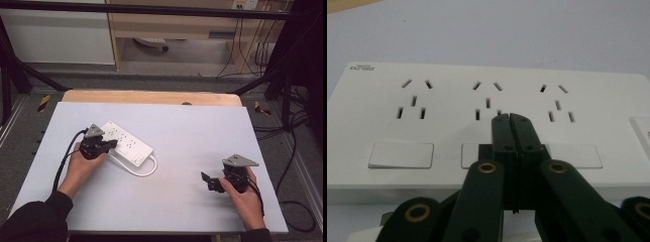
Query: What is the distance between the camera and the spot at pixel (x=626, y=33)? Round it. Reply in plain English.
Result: I'd estimate 24 cm.
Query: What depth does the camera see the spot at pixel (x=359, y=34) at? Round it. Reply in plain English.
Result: Looks like 20 cm.
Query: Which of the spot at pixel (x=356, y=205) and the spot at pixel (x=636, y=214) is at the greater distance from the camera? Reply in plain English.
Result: I think the spot at pixel (x=356, y=205).
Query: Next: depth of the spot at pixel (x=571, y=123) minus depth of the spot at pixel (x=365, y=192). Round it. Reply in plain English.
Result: Something like 3 cm.
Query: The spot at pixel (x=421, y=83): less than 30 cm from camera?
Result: yes
